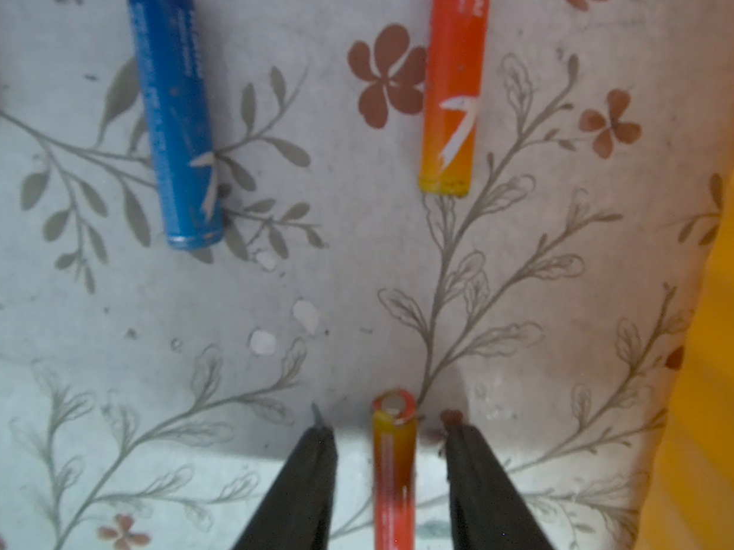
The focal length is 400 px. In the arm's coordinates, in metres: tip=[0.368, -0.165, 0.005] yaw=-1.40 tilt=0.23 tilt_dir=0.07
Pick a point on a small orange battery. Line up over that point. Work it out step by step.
Small orange battery: pixel (393, 498)
Where the gripper would land: (403, 447)
Gap right in the picture ≈ -0.002 m
Gap up in the picture ≈ -0.007 m
Picture right, in the arm's axes = (cos(yaw), sin(yaw)) = (cos(-1.40), sin(-1.40)) = (0.170, -0.985)
Picture up, in the arm's axes = (-sin(yaw), cos(yaw)) = (0.985, 0.170)
Move = gap right × picture right + gap up × picture up = -0.002 × (0.170, -0.985) + (-0.007) × (0.985, 0.170) = (-0.007, 0.001) m
Goal = tip + move = (0.368, -0.165) + (-0.007, 0.001) = (0.361, -0.164) m
Length of the move = √((-0.007)² + 0.001²) = 0.007 m
Already lined up (within 0.02 m)? 0.007 < 0.02, so yes
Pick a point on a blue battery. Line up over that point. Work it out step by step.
Blue battery: pixel (177, 112)
Where the gripper would land: (403, 447)
Gap right in the picture ≈ -0.041 m
Gap up in the picture ≈ 0.073 m
Picture right, in the arm's axes = (cos(yaw), sin(yaw)) = (cos(-1.40), sin(-1.40)) = (0.170, -0.985)
Picture up, in the arm's axes = (-sin(yaw), cos(yaw)) = (0.985, 0.170)
Move = gap right × picture right + gap up × picture up = -0.041 × (0.170, -0.985) + 0.073 × (0.985, 0.170) = (0.065, 0.053) m
Goal = tip + move = (0.368, -0.165) + (0.065, 0.053) = (0.433, -0.112) m
Length of the move = √(0.065² + 0.053²) = 0.084 m
Already lined up (within 0.02 m)? 0.084 ≥ 0.02, so no
